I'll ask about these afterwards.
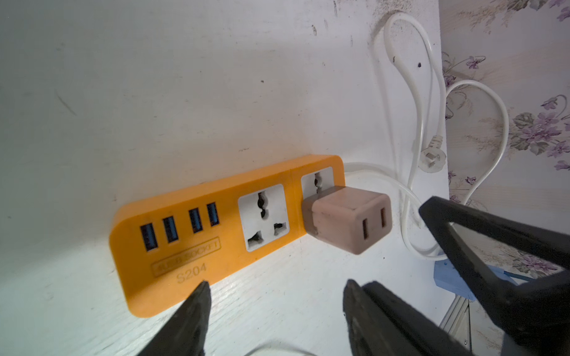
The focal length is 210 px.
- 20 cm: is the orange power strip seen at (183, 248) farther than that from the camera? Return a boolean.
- False
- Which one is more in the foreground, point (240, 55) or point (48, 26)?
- Point (48, 26).
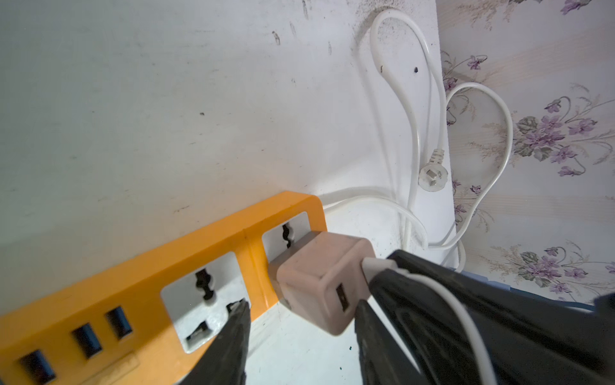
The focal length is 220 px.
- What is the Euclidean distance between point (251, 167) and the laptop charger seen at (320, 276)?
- Approximately 8.1 cm.
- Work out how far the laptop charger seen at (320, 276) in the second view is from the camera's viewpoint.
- Approximately 9.8 cm.
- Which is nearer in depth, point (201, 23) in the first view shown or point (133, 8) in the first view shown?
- Point (133, 8) in the first view shown.
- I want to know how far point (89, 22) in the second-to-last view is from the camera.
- Approximately 10.3 cm.
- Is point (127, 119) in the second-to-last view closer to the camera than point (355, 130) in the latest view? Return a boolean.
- True
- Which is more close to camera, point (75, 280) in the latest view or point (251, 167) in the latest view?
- Point (75, 280) in the latest view.
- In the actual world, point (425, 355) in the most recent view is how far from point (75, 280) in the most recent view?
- Approximately 15.7 cm.
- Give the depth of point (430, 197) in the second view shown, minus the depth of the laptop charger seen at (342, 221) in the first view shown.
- 19.9 cm.
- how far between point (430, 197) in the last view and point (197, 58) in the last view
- Approximately 33.0 cm.
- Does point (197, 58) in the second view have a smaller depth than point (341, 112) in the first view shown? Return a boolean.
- True
